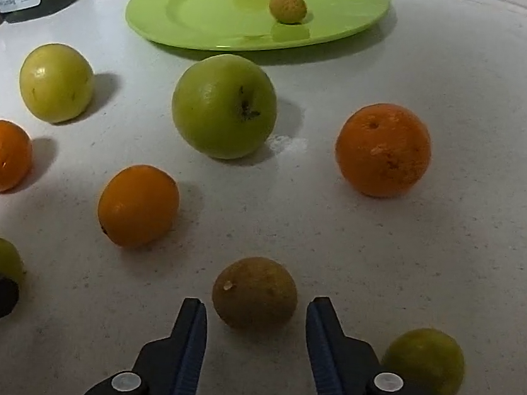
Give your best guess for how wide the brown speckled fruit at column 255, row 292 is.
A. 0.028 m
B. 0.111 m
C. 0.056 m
A

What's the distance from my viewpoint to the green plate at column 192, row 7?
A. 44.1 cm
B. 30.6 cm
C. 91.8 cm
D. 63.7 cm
B

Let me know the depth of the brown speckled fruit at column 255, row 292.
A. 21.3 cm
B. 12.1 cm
B

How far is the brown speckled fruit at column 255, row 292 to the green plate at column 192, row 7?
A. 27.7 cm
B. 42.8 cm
A

